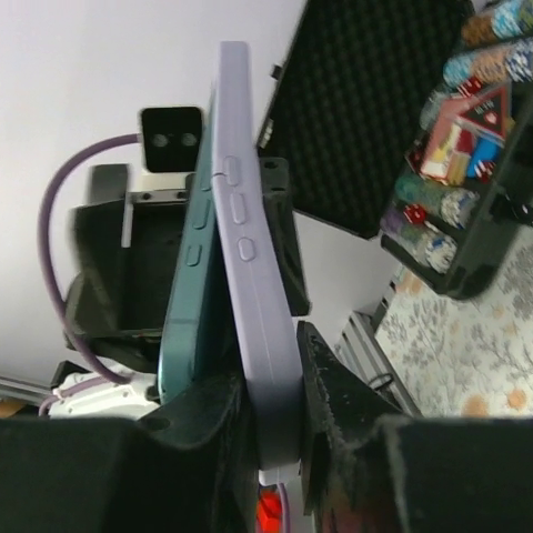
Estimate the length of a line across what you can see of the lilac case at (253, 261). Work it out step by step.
Physical size ~ 1.2 cm
Endpoints: (225, 266), (275, 258)
Size in the image = sqrt((275 - 225)**2 + (266 - 258)**2) = 51 px
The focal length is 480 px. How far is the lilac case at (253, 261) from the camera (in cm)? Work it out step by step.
Distance = focal length * physical size / size in the image = 480 * 1.2 / 51 = 11.3 cm
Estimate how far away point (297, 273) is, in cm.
22.9
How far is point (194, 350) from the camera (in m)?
0.10
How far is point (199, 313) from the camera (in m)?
0.11
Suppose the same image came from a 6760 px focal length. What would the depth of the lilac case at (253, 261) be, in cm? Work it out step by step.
Distance = focal length * physical size / size in the image = 6760 * 1.2 / 51 = 159.1 cm
